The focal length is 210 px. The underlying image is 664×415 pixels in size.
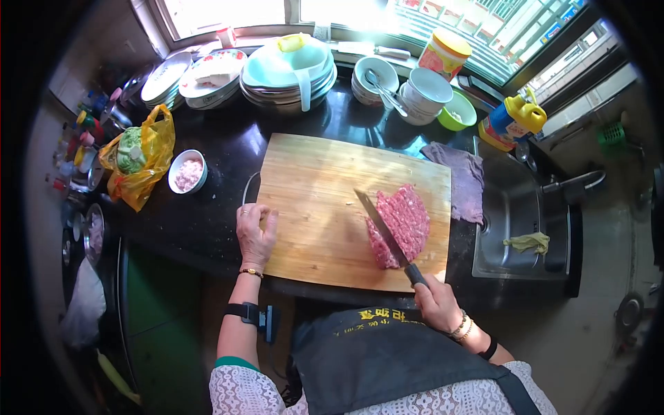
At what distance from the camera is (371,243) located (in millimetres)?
424

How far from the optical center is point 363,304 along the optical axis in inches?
16.52

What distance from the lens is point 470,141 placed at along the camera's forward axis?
53.4cm

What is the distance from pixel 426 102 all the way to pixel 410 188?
7.99 inches

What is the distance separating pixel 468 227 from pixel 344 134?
1.651 ft

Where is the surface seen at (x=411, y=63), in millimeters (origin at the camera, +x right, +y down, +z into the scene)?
(188, -428, 452)

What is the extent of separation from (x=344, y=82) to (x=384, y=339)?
595 millimetres

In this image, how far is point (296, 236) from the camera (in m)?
0.412

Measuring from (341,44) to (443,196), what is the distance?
1.554ft

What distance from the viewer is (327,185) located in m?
0.439

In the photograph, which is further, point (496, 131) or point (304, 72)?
point (496, 131)

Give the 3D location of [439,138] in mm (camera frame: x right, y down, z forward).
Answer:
(275, -227, 535)

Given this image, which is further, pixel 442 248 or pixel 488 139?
pixel 488 139

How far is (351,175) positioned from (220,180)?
0.996 ft

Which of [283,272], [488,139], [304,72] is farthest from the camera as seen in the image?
[488,139]

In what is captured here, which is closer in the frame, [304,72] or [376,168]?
[304,72]

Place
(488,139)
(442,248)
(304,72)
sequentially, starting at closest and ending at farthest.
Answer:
1. (304,72)
2. (442,248)
3. (488,139)

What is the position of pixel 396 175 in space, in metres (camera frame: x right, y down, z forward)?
(0.118, -0.094, 0.459)

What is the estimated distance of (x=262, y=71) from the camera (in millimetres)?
359

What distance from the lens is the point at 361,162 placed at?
1.485 ft

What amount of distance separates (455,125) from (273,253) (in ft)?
1.811

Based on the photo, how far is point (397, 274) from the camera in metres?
0.426

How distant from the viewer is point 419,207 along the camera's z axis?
0.448 meters
